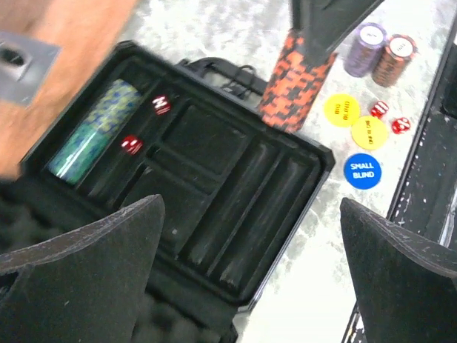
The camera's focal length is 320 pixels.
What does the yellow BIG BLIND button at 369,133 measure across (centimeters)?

4.7 cm

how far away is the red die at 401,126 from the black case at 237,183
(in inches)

9.1 in

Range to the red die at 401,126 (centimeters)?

42.6 cm

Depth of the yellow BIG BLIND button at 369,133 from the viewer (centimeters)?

43.6 cm

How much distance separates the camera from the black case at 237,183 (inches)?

16.0 in

